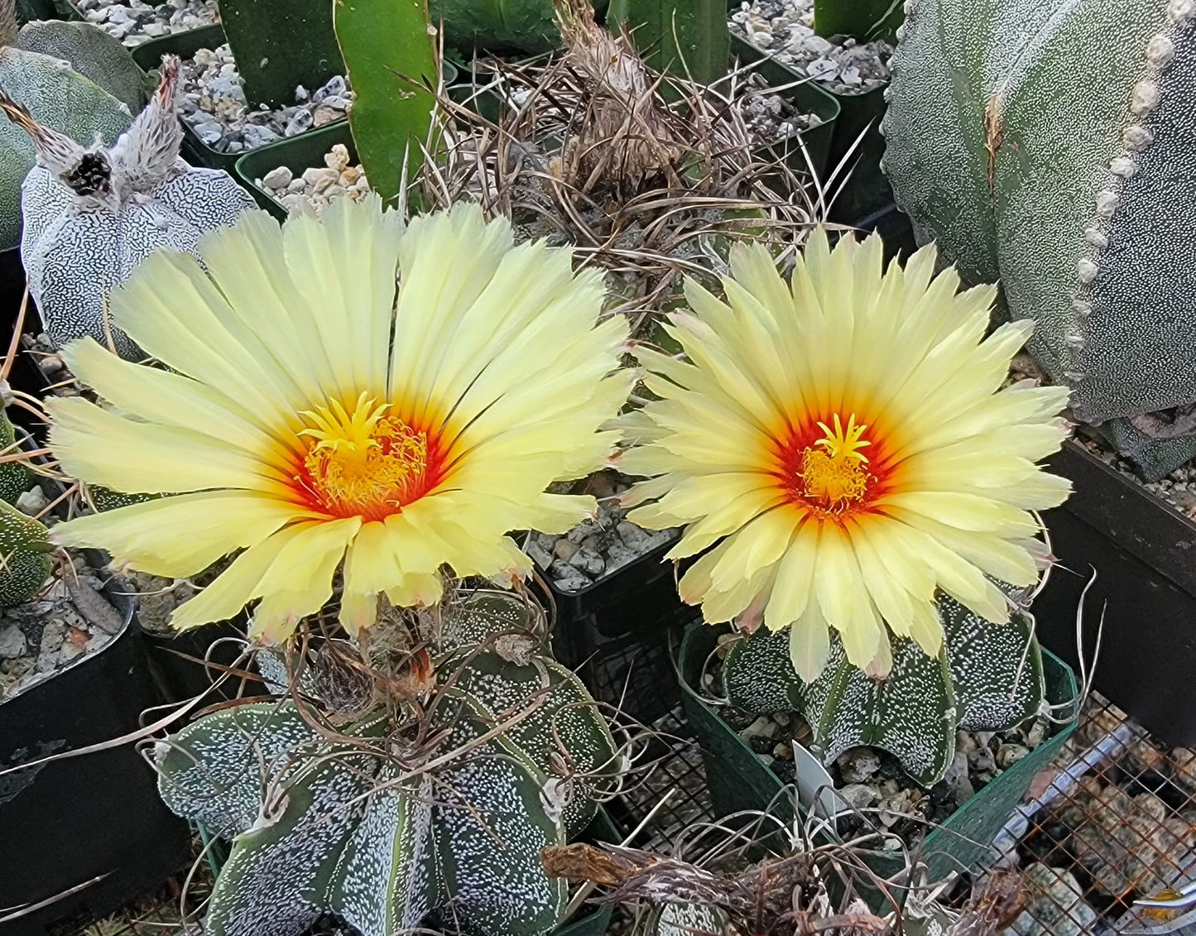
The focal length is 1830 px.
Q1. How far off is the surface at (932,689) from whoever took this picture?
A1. Estimated at 31.3 centimetres.

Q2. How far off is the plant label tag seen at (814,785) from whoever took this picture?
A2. Estimated at 31.9 centimetres.

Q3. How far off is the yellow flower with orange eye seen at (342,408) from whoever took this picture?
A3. Estimated at 29.3 centimetres.

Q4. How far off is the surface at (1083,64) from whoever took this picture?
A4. Estimated at 35.6 centimetres.

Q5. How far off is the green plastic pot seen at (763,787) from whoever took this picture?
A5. Estimated at 34.0 centimetres.

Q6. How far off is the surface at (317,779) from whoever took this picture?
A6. Estimated at 29.5 centimetres.

